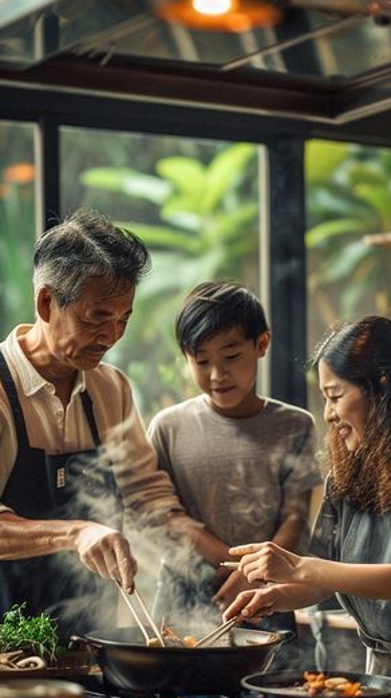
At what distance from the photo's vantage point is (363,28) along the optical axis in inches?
119

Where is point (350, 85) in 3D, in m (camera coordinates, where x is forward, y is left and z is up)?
(3.76, -0.40, 0.68)

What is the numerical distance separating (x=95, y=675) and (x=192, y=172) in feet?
20.0

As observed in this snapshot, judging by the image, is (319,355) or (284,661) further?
(284,661)

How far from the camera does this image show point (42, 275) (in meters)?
3.47

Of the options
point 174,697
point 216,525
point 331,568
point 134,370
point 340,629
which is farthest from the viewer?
point 134,370

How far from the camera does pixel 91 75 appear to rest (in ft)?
11.6

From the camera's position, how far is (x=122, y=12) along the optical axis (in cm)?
254

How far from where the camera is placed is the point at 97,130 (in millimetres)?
4844

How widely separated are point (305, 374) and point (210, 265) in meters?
3.77

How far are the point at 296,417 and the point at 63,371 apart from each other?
0.78m

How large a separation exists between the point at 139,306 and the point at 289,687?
645 cm

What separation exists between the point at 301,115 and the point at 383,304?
5145mm

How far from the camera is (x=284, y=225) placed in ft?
17.5

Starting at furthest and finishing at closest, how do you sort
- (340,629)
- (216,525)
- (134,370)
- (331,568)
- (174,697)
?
(134,370) → (340,629) → (216,525) → (331,568) → (174,697)

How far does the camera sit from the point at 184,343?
378cm

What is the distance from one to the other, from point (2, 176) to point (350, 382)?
18.9ft

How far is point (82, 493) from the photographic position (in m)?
3.51

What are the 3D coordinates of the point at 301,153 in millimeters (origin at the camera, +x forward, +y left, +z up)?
(5365, -394, 722)

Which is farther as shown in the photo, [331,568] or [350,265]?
[350,265]

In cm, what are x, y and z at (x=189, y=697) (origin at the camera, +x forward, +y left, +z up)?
(256, 1, -62)

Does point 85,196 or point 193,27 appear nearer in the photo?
point 193,27

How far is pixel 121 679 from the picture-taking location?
102 inches
